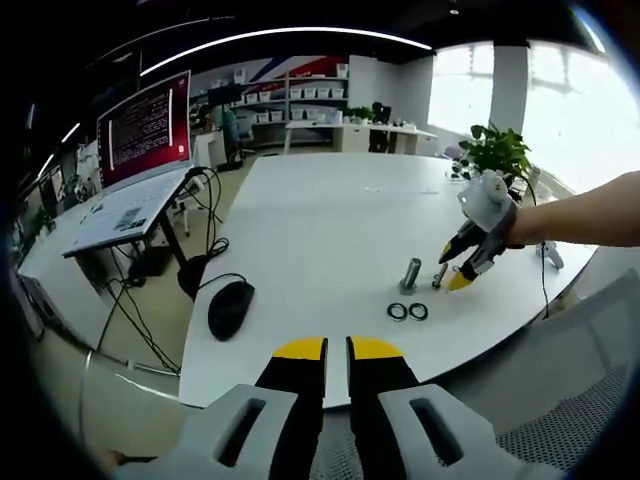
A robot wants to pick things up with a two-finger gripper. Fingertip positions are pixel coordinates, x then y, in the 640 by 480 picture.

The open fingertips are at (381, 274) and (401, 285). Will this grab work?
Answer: No

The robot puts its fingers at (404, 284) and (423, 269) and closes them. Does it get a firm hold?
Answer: Yes

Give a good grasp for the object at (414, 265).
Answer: [[398, 279], [422, 269]]

